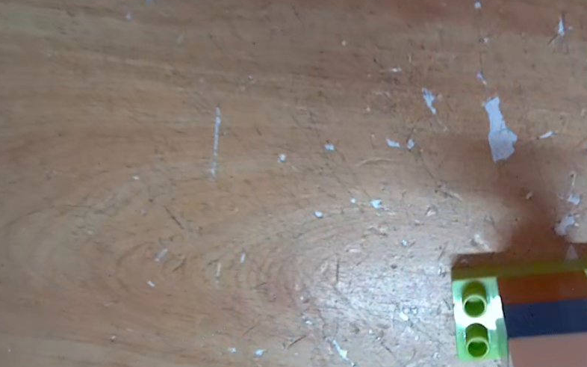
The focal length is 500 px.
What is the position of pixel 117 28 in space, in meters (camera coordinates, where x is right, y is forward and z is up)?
(-0.048, 0.186, 0.042)

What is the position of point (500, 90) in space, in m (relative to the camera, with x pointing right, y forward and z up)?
(0.065, 0.156, 0.029)

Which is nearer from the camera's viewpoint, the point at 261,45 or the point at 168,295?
the point at 261,45

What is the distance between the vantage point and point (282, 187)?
184mm

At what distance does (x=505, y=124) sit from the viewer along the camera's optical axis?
15.7cm

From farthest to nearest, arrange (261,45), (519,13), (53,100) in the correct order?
(53,100)
(261,45)
(519,13)

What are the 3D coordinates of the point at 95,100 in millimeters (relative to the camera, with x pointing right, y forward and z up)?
(-57, 194, 23)

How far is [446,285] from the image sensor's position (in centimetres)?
17.6

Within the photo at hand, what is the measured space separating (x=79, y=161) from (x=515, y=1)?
5.89 inches

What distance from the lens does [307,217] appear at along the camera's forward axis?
0.184m

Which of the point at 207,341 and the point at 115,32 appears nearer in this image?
the point at 115,32

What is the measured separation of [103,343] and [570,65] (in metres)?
0.195

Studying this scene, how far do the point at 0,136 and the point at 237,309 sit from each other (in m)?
0.088

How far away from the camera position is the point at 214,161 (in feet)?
0.618

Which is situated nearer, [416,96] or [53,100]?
[416,96]

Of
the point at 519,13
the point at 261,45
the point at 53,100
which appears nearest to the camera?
the point at 519,13

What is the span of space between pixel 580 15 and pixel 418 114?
58 mm

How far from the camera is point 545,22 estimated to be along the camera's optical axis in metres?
0.147

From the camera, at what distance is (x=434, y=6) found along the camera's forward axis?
0.156 metres

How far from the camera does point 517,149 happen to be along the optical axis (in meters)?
0.158

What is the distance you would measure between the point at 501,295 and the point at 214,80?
11.1cm

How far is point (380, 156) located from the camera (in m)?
0.172
